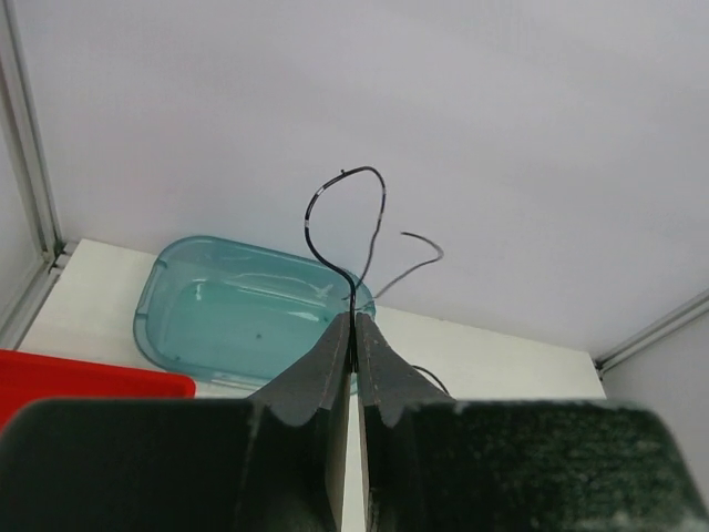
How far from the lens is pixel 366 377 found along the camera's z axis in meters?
0.09

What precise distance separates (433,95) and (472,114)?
0.195ft

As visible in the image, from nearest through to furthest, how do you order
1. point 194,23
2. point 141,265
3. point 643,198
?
1. point 194,23
2. point 643,198
3. point 141,265

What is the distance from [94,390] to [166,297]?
171 millimetres

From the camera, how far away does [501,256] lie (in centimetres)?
77.6

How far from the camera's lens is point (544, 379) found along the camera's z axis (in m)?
0.93

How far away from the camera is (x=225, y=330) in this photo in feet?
2.39

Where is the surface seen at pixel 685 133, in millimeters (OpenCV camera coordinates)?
(447, -190, 585)

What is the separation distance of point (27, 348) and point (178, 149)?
353 millimetres

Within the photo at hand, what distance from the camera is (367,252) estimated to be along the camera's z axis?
0.77 metres

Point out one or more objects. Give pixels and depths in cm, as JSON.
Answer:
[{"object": "teal bin", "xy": [223, 321], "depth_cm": 73.5}]

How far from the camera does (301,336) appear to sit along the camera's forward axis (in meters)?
0.77

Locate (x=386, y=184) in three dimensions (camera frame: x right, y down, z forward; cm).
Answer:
(4.3, -13.2, 65.2)

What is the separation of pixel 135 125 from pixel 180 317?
0.993ft

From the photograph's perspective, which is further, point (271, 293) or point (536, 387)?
point (536, 387)

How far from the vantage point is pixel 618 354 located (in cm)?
102.0

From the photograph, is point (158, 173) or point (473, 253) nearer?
point (158, 173)

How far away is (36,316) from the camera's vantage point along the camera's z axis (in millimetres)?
641
